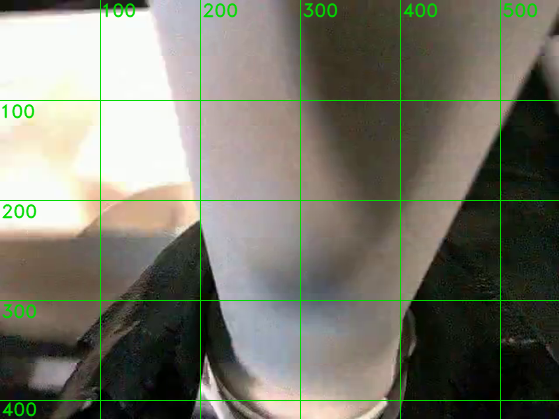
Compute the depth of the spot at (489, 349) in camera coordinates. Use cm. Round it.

6 centimetres

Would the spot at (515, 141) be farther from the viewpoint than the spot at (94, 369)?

yes

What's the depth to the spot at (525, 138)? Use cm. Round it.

23 centimetres

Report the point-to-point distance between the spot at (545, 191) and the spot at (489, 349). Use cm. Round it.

18 centimetres

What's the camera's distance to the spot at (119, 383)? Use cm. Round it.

6 centimetres

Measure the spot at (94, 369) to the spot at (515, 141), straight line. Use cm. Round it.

27 centimetres

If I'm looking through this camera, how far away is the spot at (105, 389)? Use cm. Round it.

6 centimetres

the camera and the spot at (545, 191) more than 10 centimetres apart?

yes

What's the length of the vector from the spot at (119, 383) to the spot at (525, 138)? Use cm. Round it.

27 centimetres

